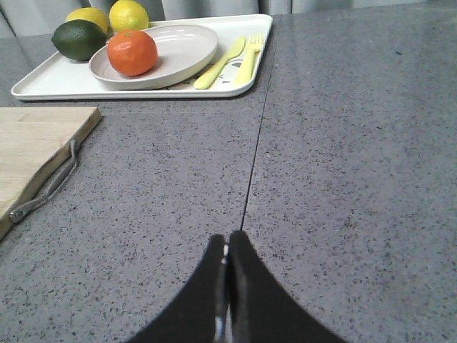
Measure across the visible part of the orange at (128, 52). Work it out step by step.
Actual size ~ 6.9 cm
Opposite edges: (109, 58), (156, 46)
Apparent size = sqrt((156 - 109)**2 + (58 - 46)**2) = 49 px
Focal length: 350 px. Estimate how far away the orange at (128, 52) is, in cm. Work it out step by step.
Depth = focal length * actual size / apparent size = 350 * 6.9 / 49 = 49.3 cm
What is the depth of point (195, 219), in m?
0.31
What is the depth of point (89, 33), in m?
0.58
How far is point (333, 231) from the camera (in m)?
0.28
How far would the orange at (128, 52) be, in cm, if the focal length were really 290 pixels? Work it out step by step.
Depth = focal length * actual size / apparent size = 290 * 6.9 / 49 = 40.8 cm
